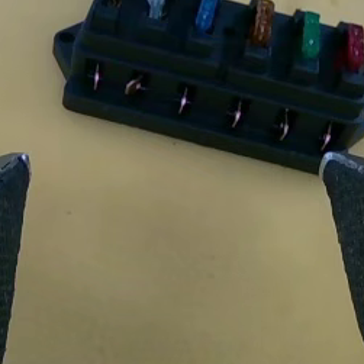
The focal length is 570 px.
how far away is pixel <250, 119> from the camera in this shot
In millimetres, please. 189 millimetres.
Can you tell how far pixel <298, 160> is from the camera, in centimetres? I'd estimate 19.2 centimetres.
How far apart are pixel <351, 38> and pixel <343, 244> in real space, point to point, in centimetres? Close to 11.1 centimetres.
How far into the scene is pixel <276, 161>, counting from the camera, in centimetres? I'd say 19.4 centimetres.
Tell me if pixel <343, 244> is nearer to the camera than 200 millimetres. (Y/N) Y
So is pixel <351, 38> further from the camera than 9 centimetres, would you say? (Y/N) Y
